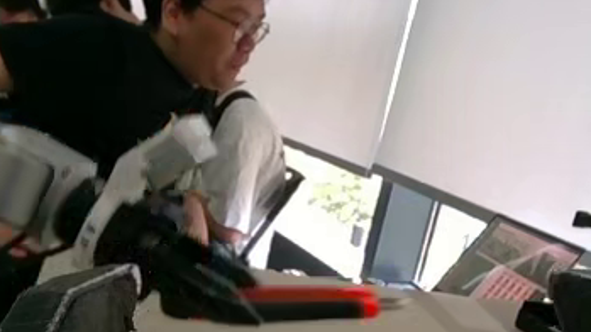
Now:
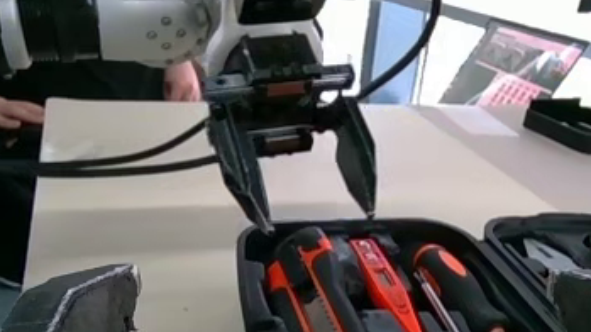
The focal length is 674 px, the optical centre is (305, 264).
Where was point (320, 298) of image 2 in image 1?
out of view
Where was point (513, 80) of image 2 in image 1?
[511, 274]
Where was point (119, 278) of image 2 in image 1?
on the gripper
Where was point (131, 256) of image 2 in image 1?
out of view
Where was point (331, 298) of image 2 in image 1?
out of view
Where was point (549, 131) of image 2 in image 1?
out of view
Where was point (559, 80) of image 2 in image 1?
hidden
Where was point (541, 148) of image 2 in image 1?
out of view
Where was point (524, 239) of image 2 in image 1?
out of view
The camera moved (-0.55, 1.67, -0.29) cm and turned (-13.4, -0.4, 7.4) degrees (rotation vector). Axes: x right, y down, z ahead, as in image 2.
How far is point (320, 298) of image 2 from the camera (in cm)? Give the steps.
In image 1: out of view, so can't triangulate
Depth by eye ~ 31.8 cm
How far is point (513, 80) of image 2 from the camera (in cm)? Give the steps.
In image 1: (511, 274)
Lens distortion: small
Corrected for the turn = (511, 274) rotated by (13.4, 0.4, -7.4) degrees = (511, 86)
Parallax in y = 86 - 80 = 6 px, too small to triangulate
Depth by eye ~ 107.6 cm
